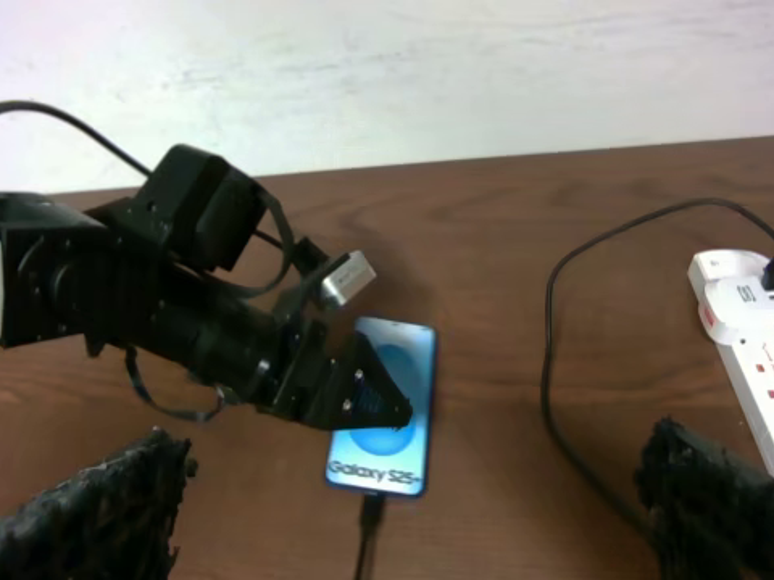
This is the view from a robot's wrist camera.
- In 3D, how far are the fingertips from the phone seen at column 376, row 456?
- 32.3 cm
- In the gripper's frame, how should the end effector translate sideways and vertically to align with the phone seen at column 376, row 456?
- left: 1.8 cm / down: 21.5 cm
